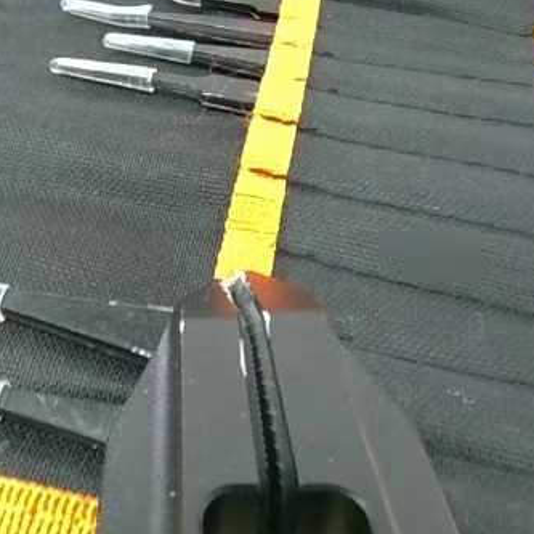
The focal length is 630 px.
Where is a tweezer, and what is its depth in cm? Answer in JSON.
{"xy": [222, 92], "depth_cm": 14.4}
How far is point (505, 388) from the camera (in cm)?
10.1
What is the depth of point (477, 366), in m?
0.103
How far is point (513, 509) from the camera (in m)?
0.090
